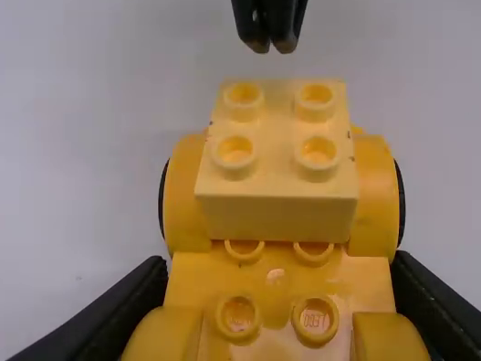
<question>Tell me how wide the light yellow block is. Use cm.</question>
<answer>Roughly 3.2 centimeters.</answer>
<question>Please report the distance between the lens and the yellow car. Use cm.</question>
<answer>Roughly 7.7 centimeters.</answer>
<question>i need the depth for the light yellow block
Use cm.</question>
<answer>Roughly 7.4 centimeters.</answer>
